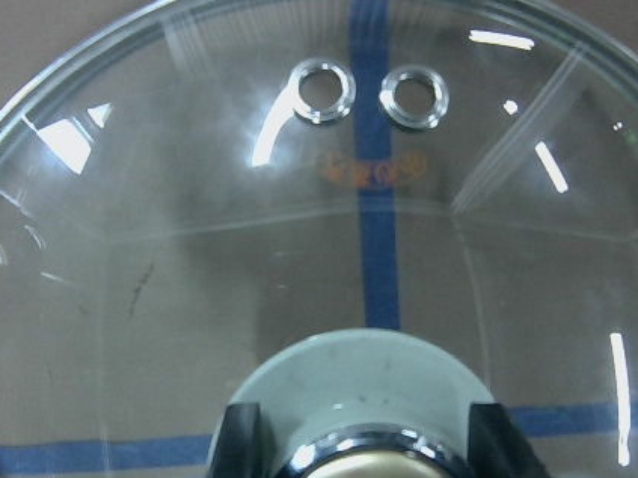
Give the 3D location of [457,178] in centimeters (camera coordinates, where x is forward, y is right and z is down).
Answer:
(19.5, 3.8, -1.6)

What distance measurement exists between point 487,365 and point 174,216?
102mm

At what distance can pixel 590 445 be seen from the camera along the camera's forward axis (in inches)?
8.47

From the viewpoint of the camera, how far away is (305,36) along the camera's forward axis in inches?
7.31

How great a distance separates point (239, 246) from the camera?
20.1cm

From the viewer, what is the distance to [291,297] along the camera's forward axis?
204 millimetres

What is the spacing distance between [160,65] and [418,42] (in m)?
0.07

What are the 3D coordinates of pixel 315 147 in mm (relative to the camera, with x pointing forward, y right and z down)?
(192, -1, -25)

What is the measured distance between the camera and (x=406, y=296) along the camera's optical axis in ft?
0.67

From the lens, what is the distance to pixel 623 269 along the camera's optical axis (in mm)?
200

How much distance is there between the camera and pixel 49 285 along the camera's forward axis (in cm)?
20.2

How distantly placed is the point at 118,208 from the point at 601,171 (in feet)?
0.44

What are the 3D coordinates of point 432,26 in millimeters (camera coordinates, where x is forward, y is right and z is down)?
(183, 29, -54)

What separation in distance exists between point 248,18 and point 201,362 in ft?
0.32

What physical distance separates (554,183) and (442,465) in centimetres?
9.7

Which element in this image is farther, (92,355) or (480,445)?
(92,355)

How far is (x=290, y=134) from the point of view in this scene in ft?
0.63

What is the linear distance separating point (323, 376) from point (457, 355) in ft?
0.23

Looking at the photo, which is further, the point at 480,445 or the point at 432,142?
the point at 432,142

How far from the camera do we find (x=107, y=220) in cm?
19.8
